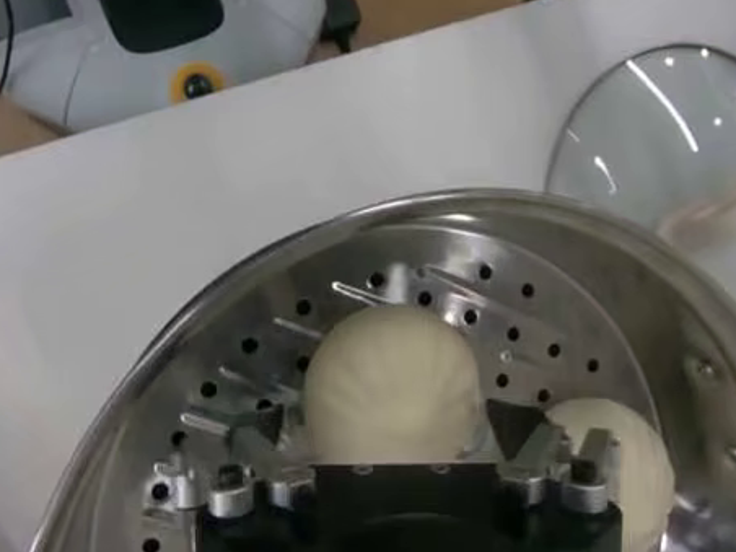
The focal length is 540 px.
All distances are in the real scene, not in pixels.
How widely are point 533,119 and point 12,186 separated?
37.9cm

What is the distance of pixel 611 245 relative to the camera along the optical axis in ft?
0.69

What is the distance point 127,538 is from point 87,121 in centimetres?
76.6

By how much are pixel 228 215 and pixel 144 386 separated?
0.23m

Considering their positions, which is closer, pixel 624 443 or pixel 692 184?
pixel 624 443

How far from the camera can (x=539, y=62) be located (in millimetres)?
441

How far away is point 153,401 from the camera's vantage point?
215mm

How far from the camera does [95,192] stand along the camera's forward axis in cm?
34.9

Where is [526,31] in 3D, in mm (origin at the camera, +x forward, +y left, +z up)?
(439, -129, 198)

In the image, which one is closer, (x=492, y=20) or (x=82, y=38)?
(x=492, y=20)

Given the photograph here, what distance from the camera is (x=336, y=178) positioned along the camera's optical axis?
1.290ft

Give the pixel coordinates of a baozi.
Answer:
[394,385]

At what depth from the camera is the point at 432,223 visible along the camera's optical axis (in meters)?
0.25

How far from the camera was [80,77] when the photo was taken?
0.81m

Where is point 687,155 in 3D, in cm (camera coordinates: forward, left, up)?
(48.0, -28.5, 10.7)

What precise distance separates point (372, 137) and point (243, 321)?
218 millimetres

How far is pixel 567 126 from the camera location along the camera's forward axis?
1.472ft

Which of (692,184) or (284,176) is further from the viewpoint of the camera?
(692,184)
